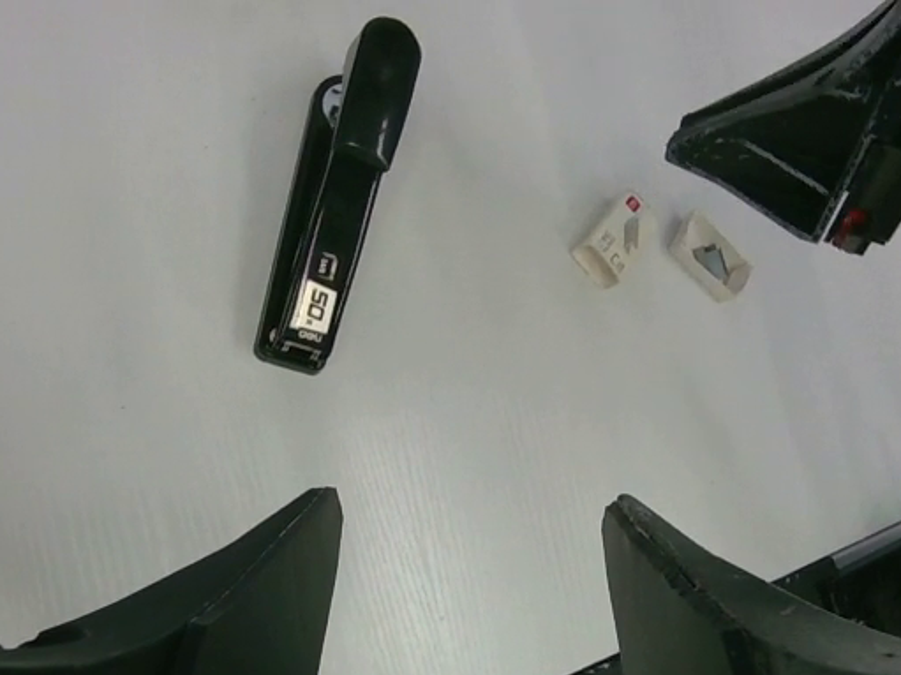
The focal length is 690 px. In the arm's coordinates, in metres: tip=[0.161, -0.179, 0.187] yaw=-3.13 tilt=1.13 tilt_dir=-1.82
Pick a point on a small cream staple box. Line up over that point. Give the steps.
Small cream staple box: at (621, 237)
Where the gripper would land: (282, 536)
Offset right in the image: about 0.180 m
Offset up in the image: about 0.172 m
Image right, in the arm's axes = (cos(yaw), sin(yaw)) = (cos(-3.13), sin(-3.13)) = (-1.000, -0.012)
Image up, in the arm's axes = (-sin(yaw), cos(yaw)) = (0.012, -1.000)
Move = offset right * image right + offset up * image up = 0.180 * (-1.000, -0.012) + 0.172 * (0.012, -1.000) = (-0.178, -0.174) m
New position = tip + move = (0.161, -0.179) + (-0.178, -0.174) = (-0.017, -0.353) m
Length of the move = sqrt((-0.178)^2 + (-0.174)^2) = 0.249 m
Lined up before moving (within 0.02 m)? 0.249 >= 0.02, so no
